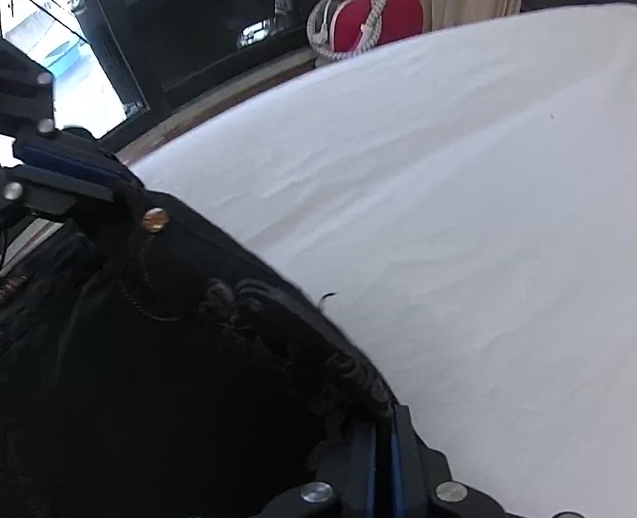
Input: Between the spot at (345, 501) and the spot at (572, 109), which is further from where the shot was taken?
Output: the spot at (572, 109)
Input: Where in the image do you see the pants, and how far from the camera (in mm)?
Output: (91, 382), 157 millimeters
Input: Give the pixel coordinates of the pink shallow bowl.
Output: pink shallow bowl not found
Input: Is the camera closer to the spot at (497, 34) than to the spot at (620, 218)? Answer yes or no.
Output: no
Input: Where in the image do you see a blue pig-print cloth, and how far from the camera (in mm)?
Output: not in view
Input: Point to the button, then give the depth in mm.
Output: (155, 218), 119 millimeters
